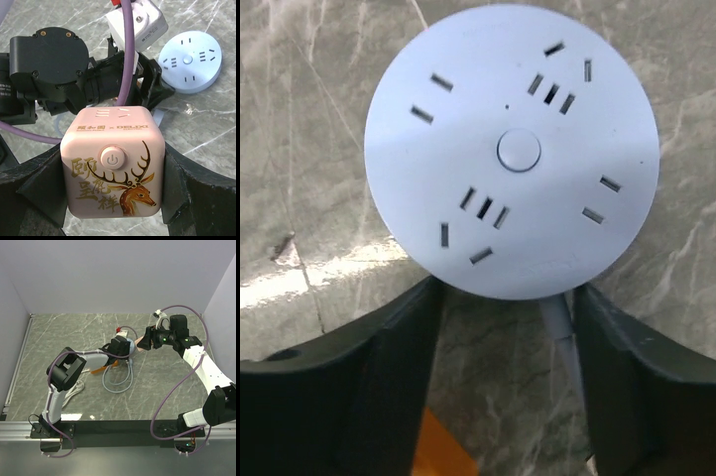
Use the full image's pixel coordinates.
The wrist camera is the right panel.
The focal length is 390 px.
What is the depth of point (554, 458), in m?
0.159
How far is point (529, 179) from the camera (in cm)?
11.5
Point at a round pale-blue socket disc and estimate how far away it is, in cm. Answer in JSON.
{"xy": [510, 149], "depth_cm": 11.4}
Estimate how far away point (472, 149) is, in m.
0.115
